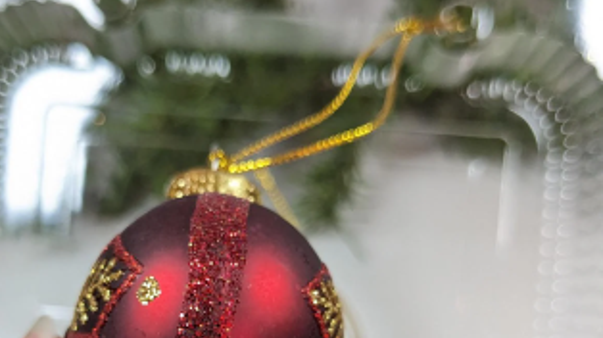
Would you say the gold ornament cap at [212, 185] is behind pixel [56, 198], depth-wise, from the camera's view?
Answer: Nope.
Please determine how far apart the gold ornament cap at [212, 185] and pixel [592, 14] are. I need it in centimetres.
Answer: ~13.3 centimeters.
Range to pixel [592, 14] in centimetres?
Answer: ~28.2 centimeters.
